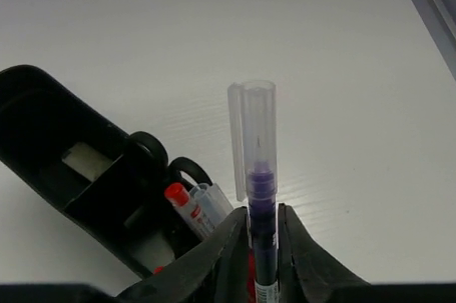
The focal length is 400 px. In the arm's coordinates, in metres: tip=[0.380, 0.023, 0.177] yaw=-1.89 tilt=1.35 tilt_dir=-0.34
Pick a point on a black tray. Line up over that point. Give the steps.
Black tray: at (15, 107)
Going straight down, the gripper lands at: (262, 216)
Offset right in the picture ~ -0.144 m
Offset up in the picture ~ 0.087 m
Picture right, in the arm's axes = (cos(yaw), sin(yaw)) = (cos(-1.89), sin(-1.89)) = (-0.314, -0.949)
Picture up, in the arm's axes = (-sin(yaw), cos(yaw)) = (0.949, -0.314)
Move = offset right * picture right + offset up * picture up = -0.144 * (-0.314, -0.949) + 0.087 * (0.949, -0.314) = (0.128, 0.109) m
Goal = tip + move = (0.380, 0.023) + (0.128, 0.109) = (0.508, 0.132) m
Distance to move = sqrt(0.128**2 + 0.109**2) = 0.168 m
Lined up already (within 0.02 m)? 0.168 >= 0.02, so no
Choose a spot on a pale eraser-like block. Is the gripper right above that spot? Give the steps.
Pale eraser-like block: at (82, 158)
Going straight down, the gripper lands at: (262, 216)
Offset right in the picture ~ -0.120 m
Offset up in the picture ~ 0.083 m
Picture right, in the arm's axes = (cos(yaw), sin(yaw)) = (cos(-1.89), sin(-1.89)) = (-0.314, -0.949)
Picture up, in the arm's axes = (-sin(yaw), cos(yaw)) = (0.949, -0.314)
Move = offset right * picture right + offset up * picture up = -0.120 * (-0.314, -0.949) + 0.083 * (0.949, -0.314) = (0.116, 0.088) m
Goal = tip + move = (0.380, 0.023) + (0.116, 0.088) = (0.496, 0.111) m
Distance to move = sqrt(0.116**2 + 0.088**2) = 0.146 m
Lined up (within 0.02 m)? 0.146 >= 0.02, so no
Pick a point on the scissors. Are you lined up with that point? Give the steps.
Scissors: at (157, 158)
Going straight down, the gripper lands at: (262, 216)
Offset right in the picture ~ -0.051 m
Offset up in the picture ~ 0.044 m
Picture right, in the arm's axes = (cos(yaw), sin(yaw)) = (cos(-1.89), sin(-1.89)) = (-0.314, -0.949)
Picture up, in the arm's axes = (-sin(yaw), cos(yaw)) = (0.949, -0.314)
Move = offset right * picture right + offset up * picture up = -0.051 * (-0.314, -0.949) + 0.044 * (0.949, -0.314) = (0.058, 0.035) m
Goal = tip + move = (0.380, 0.023) + (0.058, 0.035) = (0.438, 0.058) m
Distance to move = sqrt(0.058**2 + 0.035**2) = 0.068 m
Lined up (within 0.02 m)? 0.068 >= 0.02, so no
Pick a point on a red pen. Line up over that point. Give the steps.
Red pen: at (190, 203)
Going straight down, the gripper lands at: (262, 216)
Offset right in the picture ~ -0.030 m
Offset up in the picture ~ 0.013 m
Picture right, in the arm's axes = (cos(yaw), sin(yaw)) = (cos(-1.89), sin(-1.89)) = (-0.314, -0.949)
Picture up, in the arm's axes = (-sin(yaw), cos(yaw)) = (0.949, -0.314)
Move = offset right * picture right + offset up * picture up = -0.030 * (-0.314, -0.949) + 0.013 * (0.949, -0.314) = (0.022, 0.024) m
Goal = tip + move = (0.380, 0.023) + (0.022, 0.024) = (0.402, 0.047) m
Distance to move = sqrt(0.022**2 + 0.024**2) = 0.033 m
Lined up already (within 0.02 m)? 0.033 >= 0.02, so no
